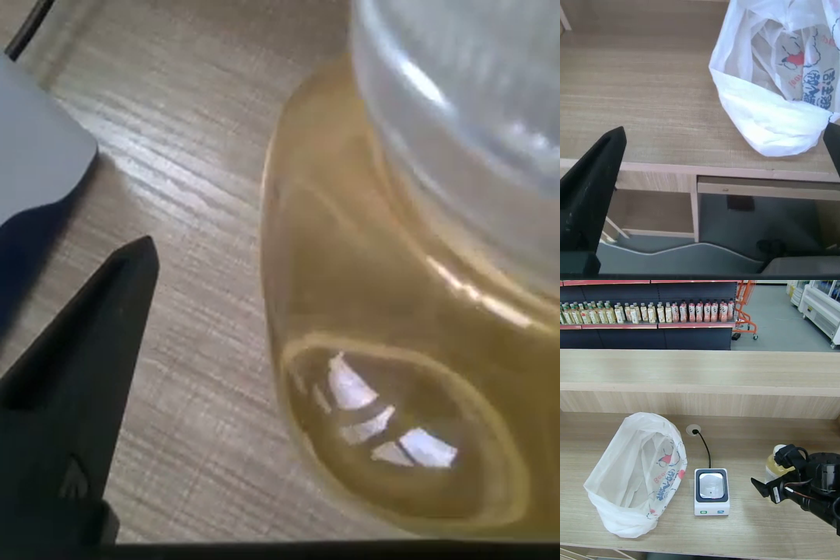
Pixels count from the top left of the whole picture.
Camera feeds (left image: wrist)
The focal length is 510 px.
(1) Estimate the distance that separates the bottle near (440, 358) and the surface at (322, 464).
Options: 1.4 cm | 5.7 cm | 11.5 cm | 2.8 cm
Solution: 5.7 cm
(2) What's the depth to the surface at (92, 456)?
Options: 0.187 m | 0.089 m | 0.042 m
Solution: 0.089 m
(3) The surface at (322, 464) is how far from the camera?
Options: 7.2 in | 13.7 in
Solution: 7.2 in
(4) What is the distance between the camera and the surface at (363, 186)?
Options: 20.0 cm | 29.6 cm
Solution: 20.0 cm
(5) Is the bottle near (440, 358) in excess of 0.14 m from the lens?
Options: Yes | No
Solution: Yes
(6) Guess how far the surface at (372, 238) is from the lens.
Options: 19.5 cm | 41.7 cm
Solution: 19.5 cm
